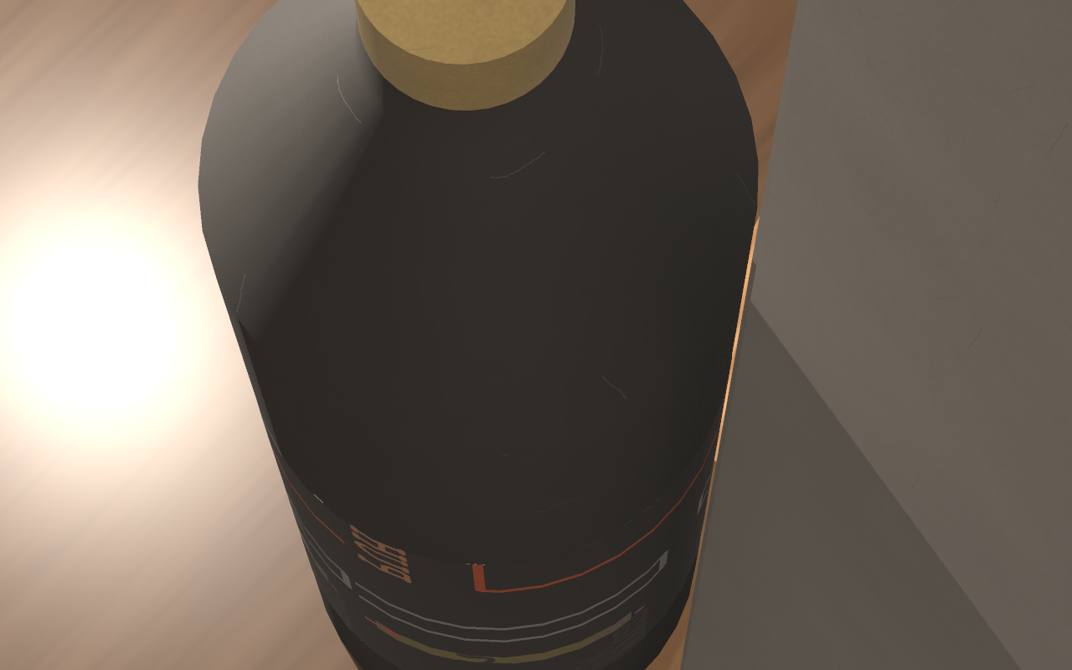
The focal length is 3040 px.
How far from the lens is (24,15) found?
0.741 metres

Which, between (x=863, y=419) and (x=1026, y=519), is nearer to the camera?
(x=1026, y=519)

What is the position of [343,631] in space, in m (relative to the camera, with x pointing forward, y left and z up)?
(0.668, 0.042, -0.065)

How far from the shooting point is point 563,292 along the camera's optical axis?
17.54 inches

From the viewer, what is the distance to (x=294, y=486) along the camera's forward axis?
0.559 metres

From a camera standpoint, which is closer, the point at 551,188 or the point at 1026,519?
the point at 1026,519

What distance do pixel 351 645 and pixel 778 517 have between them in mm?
230

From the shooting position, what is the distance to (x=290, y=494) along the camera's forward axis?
0.584 m

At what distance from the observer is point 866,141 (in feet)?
1.047

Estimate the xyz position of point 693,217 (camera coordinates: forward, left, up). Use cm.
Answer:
(45.8, -2.4, 1.8)

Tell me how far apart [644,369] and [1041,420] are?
14.2 centimetres

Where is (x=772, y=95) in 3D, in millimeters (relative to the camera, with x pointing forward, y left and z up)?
(733, -57, 58)

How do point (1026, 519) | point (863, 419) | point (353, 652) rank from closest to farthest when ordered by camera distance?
point (1026, 519) < point (863, 419) < point (353, 652)

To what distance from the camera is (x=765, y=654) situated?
21.16 inches

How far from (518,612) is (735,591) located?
0.062 m

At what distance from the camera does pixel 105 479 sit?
70.5cm

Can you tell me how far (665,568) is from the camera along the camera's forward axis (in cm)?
60.5

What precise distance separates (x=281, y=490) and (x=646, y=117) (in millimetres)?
279

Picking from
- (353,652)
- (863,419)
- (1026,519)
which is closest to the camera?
(1026,519)

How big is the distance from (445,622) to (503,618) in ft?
0.046

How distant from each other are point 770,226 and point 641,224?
0.261ft

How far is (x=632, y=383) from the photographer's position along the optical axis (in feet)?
1.522
